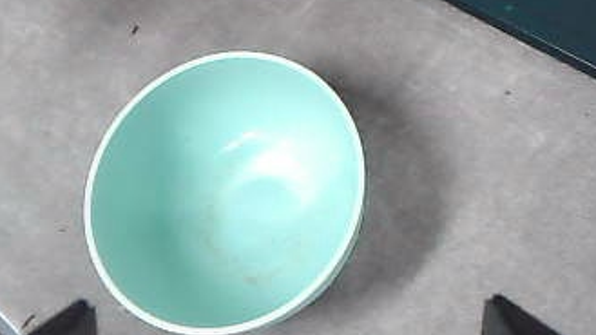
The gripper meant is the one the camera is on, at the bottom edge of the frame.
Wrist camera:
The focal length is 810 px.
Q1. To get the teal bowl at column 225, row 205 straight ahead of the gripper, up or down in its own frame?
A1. down

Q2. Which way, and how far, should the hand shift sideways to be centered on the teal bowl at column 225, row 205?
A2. 1.1 inches left

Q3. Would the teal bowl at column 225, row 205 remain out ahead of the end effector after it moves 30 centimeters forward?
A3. no

